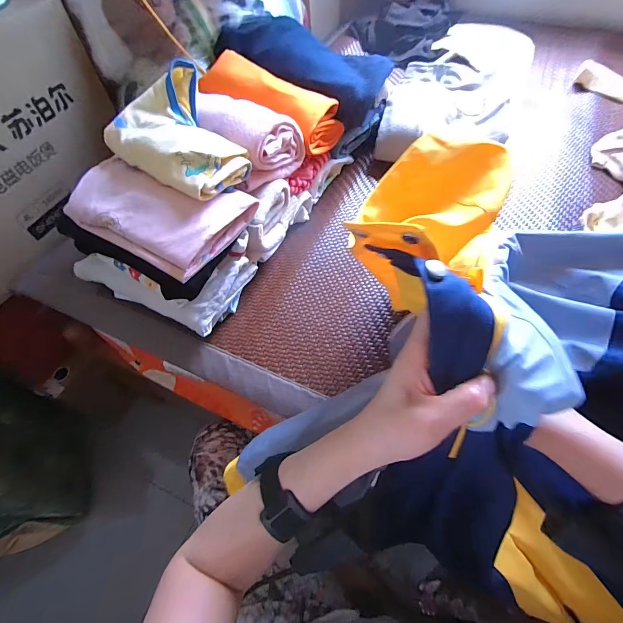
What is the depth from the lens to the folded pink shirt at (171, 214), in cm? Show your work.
Opposite edges: (89, 170), (229, 245)
Real span across the line of sight ~ 19.2 cm
Span in the image = sqrt((229 - 89)**2 + (245 - 170)**2) = 159 px
Focal length ~ 340 px
Depth = focal length * real span / span in the image = 340 * 19.2 / 159 = 41.1 cm
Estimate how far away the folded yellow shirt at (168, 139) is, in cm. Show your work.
Opposite edges: (147, 88), (238, 185)
Real span across the line of sight ~ 16.1 cm
Span in the image = sqrt((238 - 147)**2 + (185 - 88)**2) = 133 px
Depth = focal length * real span / span in the image = 340 * 16.1 / 133 = 41.2 cm
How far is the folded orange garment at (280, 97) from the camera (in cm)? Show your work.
Opposite edges: (214, 63), (340, 138)
Real span across the line of sight ~ 23.3 cm
Span in the image = sqrt((340 - 214)**2 + (138 - 63)**2) = 147 px
Depth = focal length * real span / span in the image = 340 * 23.3 / 147 = 53.9 cm
